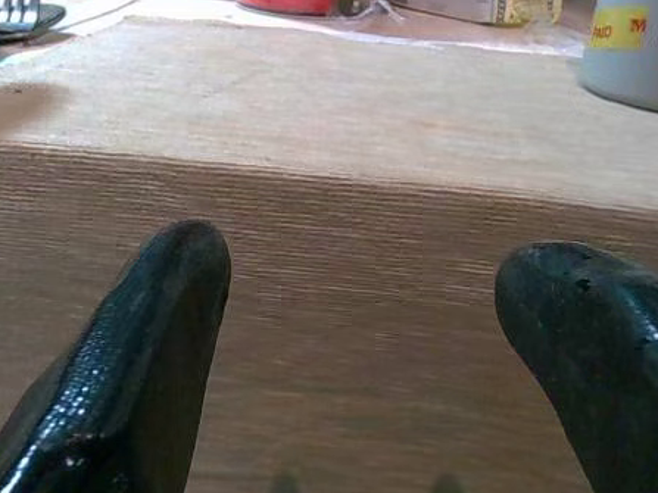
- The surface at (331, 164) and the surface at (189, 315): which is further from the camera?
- The surface at (331, 164)
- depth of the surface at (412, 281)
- 173 mm
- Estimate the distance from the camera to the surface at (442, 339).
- 182 mm
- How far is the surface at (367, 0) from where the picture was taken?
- 433 mm
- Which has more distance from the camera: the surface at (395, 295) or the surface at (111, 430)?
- The surface at (395, 295)
